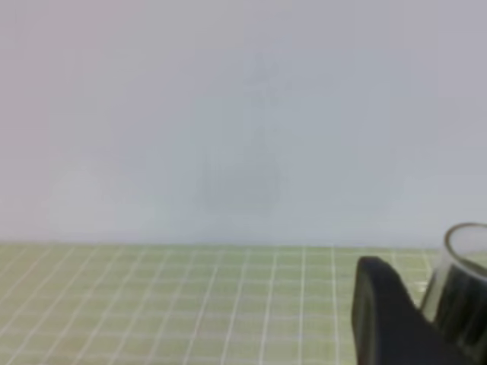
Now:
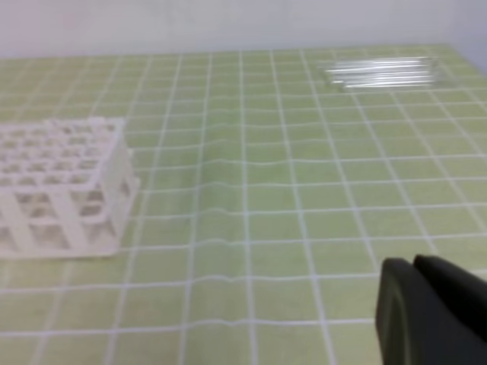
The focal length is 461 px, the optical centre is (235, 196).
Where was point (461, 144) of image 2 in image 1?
out of view
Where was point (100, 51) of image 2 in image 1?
[205, 243]
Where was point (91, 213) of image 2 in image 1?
out of view
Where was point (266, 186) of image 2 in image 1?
out of view
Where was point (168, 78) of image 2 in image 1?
[265, 285]
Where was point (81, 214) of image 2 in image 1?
out of view
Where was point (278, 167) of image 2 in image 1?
out of view
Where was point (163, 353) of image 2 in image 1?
out of view
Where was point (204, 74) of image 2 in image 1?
[298, 282]
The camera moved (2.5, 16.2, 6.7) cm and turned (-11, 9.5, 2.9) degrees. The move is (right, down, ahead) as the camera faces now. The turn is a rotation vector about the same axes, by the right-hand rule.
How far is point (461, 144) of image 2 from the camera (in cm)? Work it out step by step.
In image 1: out of view, so can't triangulate
Estimated depth ≈ 45.8 cm
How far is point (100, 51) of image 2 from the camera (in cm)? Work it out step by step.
In image 1: (205, 243)
Lens distortion: small
Corrected for the turn = (205, 243) rotated by (11, -9.5, -2.9) degrees = (127, 158)
Disparity in y = 158 - 51 = 107 px
Pixels from centre = 158 - 196 = -38 px
Depth = (focal length * move down - pixels from centre * move ahead) / disparity = (461 * 16.2 - (-38) * 6.7) / 107 = (7468.2 - (-254.6)) / 107 = 7722.8 / 107 = 72.2 cm
